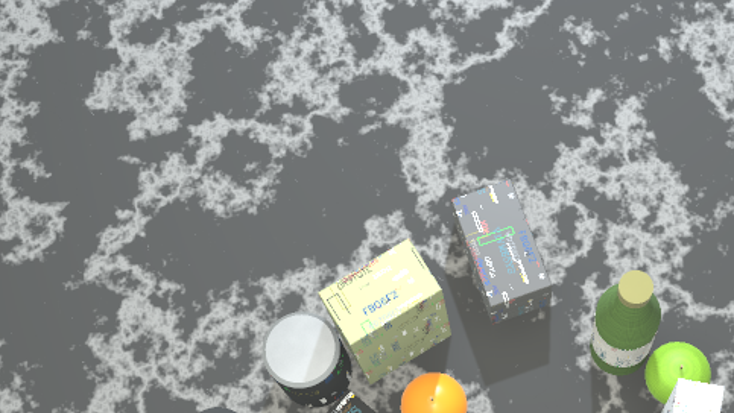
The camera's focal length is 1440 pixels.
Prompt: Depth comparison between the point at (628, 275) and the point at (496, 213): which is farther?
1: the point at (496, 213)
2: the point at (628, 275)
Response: 1

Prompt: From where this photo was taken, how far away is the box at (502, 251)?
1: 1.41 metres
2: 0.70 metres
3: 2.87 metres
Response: 1

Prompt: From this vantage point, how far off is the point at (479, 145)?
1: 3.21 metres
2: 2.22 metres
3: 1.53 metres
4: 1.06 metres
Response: 3

